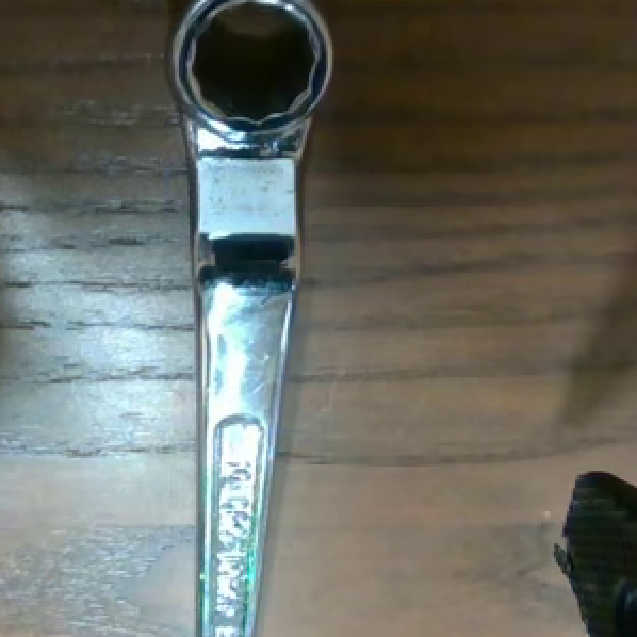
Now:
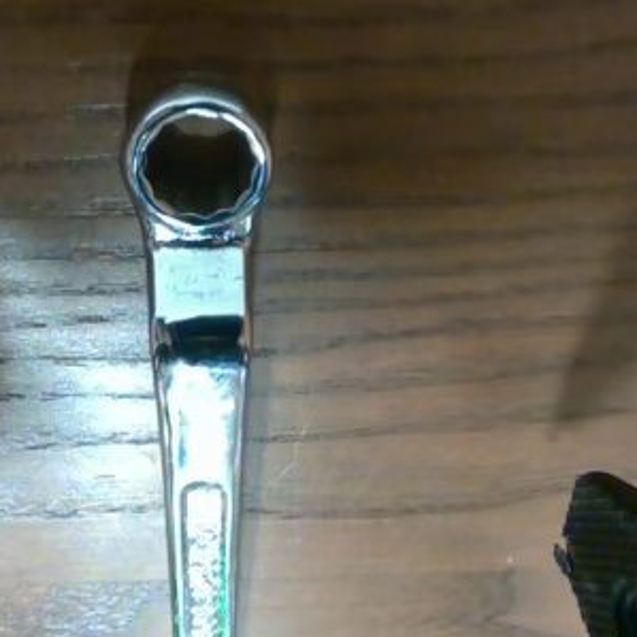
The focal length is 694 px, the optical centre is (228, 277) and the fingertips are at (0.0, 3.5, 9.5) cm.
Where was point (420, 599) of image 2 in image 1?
[451, 552]
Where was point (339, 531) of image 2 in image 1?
[373, 479]
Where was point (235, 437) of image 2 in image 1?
[276, 371]
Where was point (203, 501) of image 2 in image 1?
[239, 439]
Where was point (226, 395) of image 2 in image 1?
[271, 322]
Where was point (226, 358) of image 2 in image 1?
[274, 279]
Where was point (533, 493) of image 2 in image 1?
[577, 444]
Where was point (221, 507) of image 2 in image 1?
[257, 446]
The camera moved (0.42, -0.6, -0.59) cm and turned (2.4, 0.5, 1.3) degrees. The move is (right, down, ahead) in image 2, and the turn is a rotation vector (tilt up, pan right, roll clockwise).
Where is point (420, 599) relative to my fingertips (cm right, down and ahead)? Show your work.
Match in image 1: (451, 552)
Lens distortion: small
Without the rotation = (451, 552) rotated by (-2.4, -0.5, -1.3) degrees = (455, 580)
Shift in x = 455 − 420 = 35 px
Pixels from centre = 455 − 228 = 227 px
Depth = (focal length × move right − pixels from centre × move ahead) ÷ shift = (694 × 0.42 − 227 × (-0.59)) ÷ 35 = (291.48 − (-133.93)) ÷ 35 = 425.41 ÷ 35 = 12.2 cm
Right of the camera = (x − centre x) × depth ÷ focal length = (420 − 228) × 12.2 ÷ 694 = 3.4 cm
Down from the camera = (y − centre y) × depth ÷ focal length = (599 − 277) × 12.2 ÷ 694 = 5.7 cm
From the fingertips = (right, down, depth) − fingertips = (3.4, 5.7, 12.2) − (0.0, 3.5, 9.5) = (3.4, 2.2, 2.7) cm
Between the fingers? no
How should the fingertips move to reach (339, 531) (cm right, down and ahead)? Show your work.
Match in image 1: (373, 479)
Lens distortion: small
Without the rotation = (373, 479) rotated by (-2.4, -0.5, -1.3) degrees = (373, 507)
Shift in x = 373 − 339 = 34 px
Pixels from centre = 373 − 228 = 145 px
Depth = (focal length × move right − pixels from centre × move ahead) ÷ shift = (694 × 0.42 − 145 × (-0.59)) ÷ 34 = (291.48 − (-85.55)) ÷ 34 = 377.03 ÷ 34 = 11.1 cm
Right of the camera = (x − centre x) × depth ÷ focal length = (339 − 228) × 11.1 ÷ 694 = 1.8 cm
Down from the camera = (y − centre y) × depth ÷ focal length = (531 − 277) × 11.1 ÷ 694 = 4.1 cm
From the fingertips = (right, down, depth) − fingertips = (1.8, 4.1, 11.1) − (0.0, 3.5, 9.5) = (1.8, 0.6, 1.6) cm
Between the fingers? maybe
